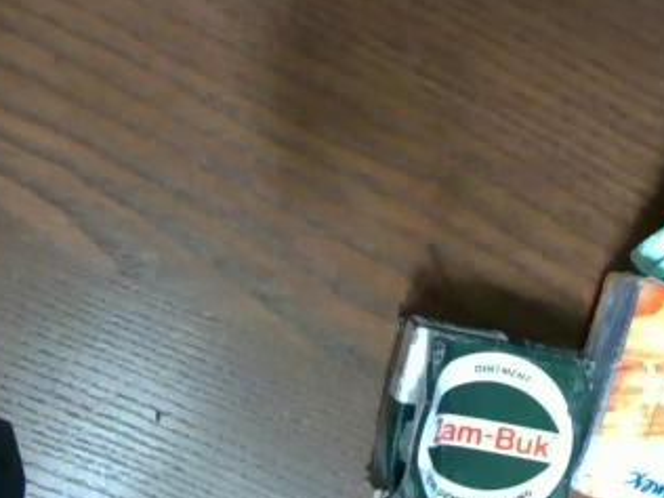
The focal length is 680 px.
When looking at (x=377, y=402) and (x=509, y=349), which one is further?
(x=377, y=402)

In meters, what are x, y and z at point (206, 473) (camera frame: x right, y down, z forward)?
(-0.044, 0.078, 0.242)

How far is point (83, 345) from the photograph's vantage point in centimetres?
23.5

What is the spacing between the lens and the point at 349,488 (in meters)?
0.246

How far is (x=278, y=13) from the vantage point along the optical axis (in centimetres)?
23.0

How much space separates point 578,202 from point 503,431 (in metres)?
0.085

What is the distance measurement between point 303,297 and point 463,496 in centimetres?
8.3

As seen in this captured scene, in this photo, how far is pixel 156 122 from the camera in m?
0.230

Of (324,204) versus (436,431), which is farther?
(324,204)

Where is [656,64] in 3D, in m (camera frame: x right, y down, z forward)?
(0.117, -0.066, 0.239)

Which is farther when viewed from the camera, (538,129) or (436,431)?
(538,129)

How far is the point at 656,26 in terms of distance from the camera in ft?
0.781

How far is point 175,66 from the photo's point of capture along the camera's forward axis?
0.229 m

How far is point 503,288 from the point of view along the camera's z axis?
0.243 meters

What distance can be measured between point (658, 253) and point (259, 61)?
150mm

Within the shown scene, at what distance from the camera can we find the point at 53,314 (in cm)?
23.4

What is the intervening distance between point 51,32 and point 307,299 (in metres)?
0.124

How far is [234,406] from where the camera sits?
241 millimetres

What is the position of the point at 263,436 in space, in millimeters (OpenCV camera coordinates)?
(-24, 65, 242)

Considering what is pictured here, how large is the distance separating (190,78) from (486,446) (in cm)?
15.4

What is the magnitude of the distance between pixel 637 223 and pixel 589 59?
6.1 centimetres
